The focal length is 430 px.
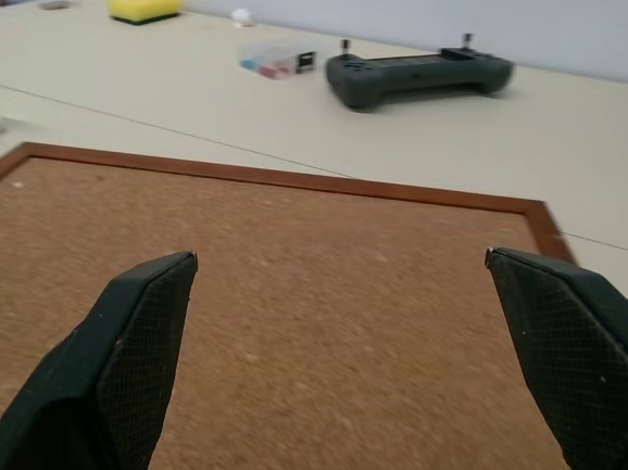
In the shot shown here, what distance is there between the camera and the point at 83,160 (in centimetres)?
30.2

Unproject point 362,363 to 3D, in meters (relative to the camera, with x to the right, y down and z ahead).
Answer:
(0.021, 0.056, 0.190)

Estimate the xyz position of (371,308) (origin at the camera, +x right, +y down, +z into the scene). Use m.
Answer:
(0.028, 0.036, 0.214)

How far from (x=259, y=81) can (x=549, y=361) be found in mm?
451

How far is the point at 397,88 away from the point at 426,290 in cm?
27.0

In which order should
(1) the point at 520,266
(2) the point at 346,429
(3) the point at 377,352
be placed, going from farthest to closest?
1. (3) the point at 377,352
2. (2) the point at 346,429
3. (1) the point at 520,266

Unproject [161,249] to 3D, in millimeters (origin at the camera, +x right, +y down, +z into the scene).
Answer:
(-85, 8, 237)

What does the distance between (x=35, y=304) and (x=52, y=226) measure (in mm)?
63

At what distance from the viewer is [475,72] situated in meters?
0.453

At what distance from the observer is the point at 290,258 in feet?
0.780

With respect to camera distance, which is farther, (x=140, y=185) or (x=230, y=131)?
(x=230, y=131)

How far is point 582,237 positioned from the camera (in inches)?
11.04

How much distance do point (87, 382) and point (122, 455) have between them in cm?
1.4

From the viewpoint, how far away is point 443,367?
0.627ft

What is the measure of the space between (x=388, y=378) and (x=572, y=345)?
12.1 cm

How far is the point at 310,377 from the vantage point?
18.2 cm

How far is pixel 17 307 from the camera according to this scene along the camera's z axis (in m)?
0.198

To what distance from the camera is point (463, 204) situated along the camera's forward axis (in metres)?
0.290

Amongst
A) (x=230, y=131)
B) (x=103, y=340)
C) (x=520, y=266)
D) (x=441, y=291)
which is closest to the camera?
(x=103, y=340)

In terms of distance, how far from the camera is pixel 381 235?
261mm

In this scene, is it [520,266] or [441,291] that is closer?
[520,266]

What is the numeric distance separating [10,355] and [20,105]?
31.1cm

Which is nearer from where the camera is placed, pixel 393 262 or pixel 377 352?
pixel 377 352
